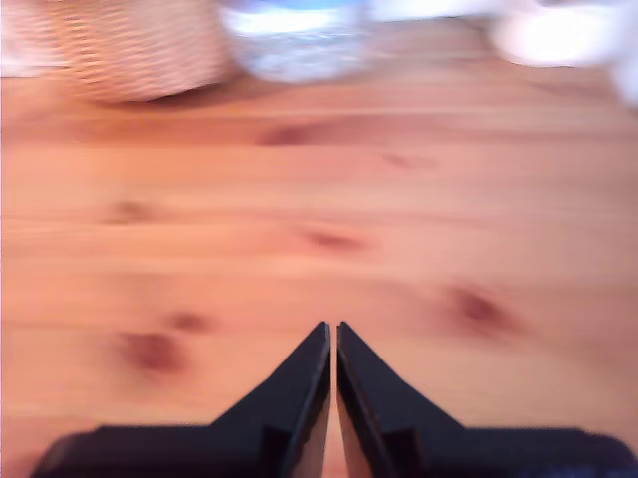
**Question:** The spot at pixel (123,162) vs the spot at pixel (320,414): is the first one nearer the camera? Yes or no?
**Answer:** No.

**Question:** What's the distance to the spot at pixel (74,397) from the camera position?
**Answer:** 0.258 meters.

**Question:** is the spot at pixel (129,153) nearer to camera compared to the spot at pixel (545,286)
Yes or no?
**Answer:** No.

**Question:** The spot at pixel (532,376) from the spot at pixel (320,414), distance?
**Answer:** 0.183 meters.

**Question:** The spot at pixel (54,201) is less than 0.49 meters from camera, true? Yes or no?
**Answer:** Yes.

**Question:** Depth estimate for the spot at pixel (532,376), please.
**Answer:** 0.245 meters.

